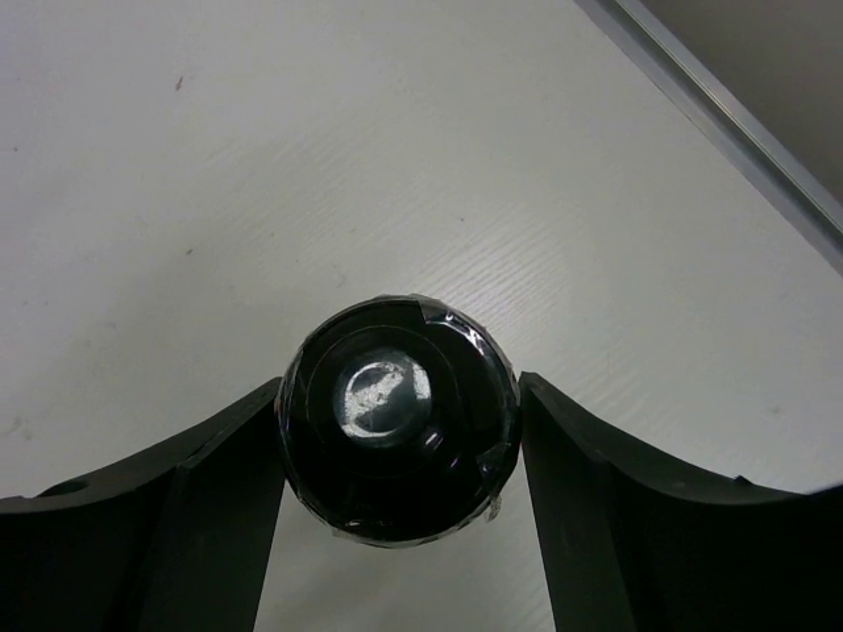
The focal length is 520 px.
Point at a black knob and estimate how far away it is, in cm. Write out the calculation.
Location: (399, 420)
Endpoints: (388, 296), (410, 544)
Span in pixels = √((410 − 388)² + (544 − 296)²) = 249 px
True span ≈ 5.5 cm
Depth = focal length × true span / span in pixels = 520 × 5.5 / 249 = 11.5 cm
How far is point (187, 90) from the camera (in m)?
0.259
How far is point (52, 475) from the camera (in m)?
0.222
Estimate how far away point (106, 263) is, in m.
0.241
